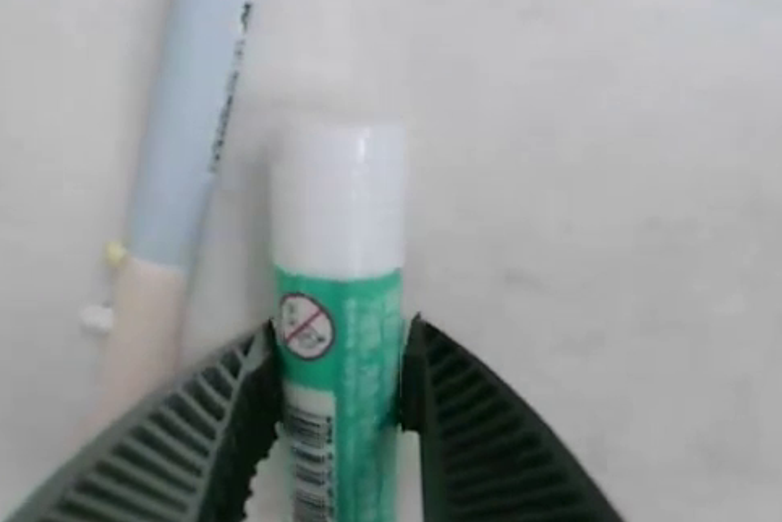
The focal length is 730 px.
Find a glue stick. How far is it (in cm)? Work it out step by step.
Pixel: (339, 171)
Edge pixels: (279, 340), (402, 342)
Apparent size = √((402 - 279)² + (342 - 340)²) = 123 px
Actual size ≈ 2.0 cm
Depth = focal length × actual size / apparent size = 730 × 2.0 / 123 = 11.9 cm
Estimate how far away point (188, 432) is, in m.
0.10
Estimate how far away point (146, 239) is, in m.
0.13
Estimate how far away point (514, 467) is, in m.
0.09
